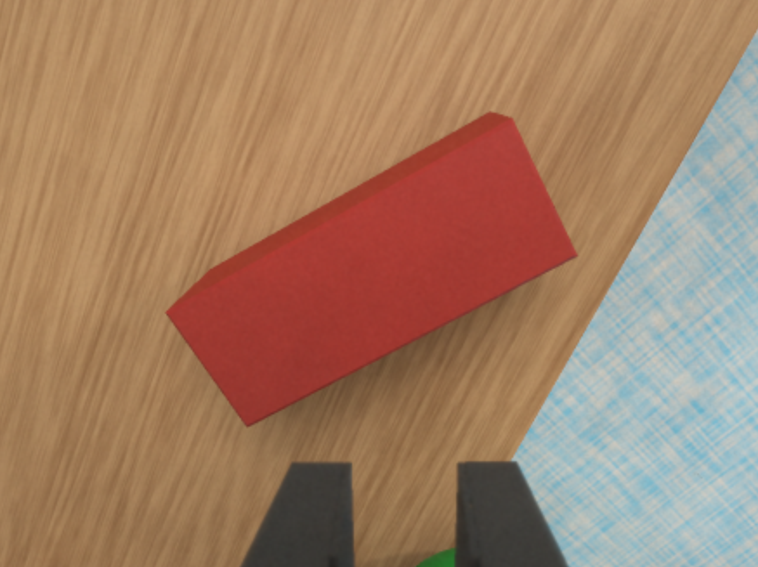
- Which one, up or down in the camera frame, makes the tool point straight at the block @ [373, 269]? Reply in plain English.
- Shift up, then it points at the block @ [373, 269].
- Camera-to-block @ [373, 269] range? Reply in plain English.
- It's roughly 15.8 centimetres from the lens.
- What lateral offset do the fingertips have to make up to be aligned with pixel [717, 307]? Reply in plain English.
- Estimate: 9.5 centimetres to the right.
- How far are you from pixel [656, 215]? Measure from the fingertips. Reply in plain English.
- The gap is 14.1 centimetres.
